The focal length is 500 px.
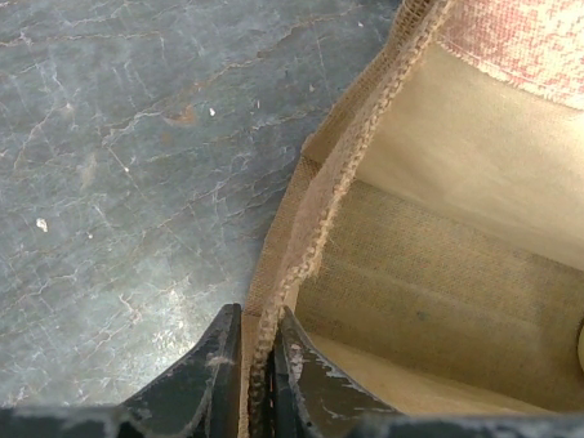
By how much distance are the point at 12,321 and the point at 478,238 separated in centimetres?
33.9

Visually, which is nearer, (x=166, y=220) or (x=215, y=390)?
(x=215, y=390)

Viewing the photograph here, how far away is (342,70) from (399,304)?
173mm

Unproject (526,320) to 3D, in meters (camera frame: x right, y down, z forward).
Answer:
(0.171, 0.074, 0.371)

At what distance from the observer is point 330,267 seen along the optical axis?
36.1 centimetres

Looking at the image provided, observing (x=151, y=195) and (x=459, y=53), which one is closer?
(x=459, y=53)

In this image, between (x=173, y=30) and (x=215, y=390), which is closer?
(x=215, y=390)

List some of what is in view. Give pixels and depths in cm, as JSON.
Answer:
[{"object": "bag", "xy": [333, 183], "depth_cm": 12.1}]

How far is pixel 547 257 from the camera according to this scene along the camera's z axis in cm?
34.5

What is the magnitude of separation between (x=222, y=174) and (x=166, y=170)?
0.04 meters

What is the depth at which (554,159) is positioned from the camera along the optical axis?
17.7cm

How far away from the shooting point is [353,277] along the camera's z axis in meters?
0.36

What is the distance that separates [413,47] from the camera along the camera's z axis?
0.12 meters

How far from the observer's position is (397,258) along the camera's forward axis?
1.198ft

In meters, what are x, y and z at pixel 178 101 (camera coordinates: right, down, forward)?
(-0.081, -0.083, 0.356)

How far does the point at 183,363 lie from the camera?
0.316ft

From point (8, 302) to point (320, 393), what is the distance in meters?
0.33

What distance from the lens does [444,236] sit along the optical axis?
1.204 ft
